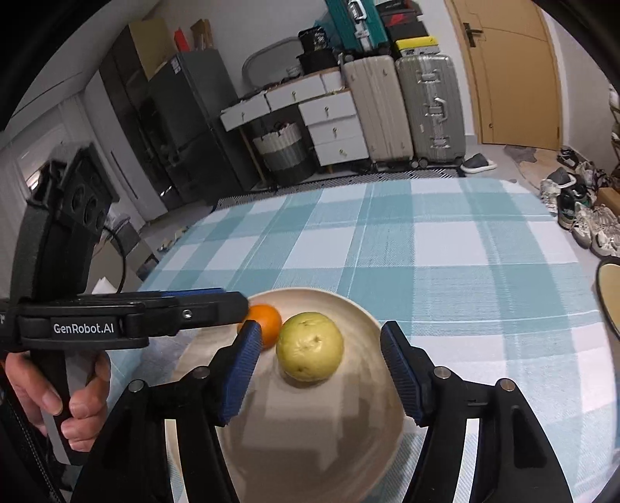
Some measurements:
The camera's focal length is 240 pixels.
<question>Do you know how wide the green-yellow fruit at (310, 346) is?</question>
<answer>1.7 inches</answer>
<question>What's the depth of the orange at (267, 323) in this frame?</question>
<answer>7.1 inches</answer>
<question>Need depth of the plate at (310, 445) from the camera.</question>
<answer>5.1 inches</answer>
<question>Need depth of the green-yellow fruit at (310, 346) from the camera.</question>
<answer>5.5 inches</answer>
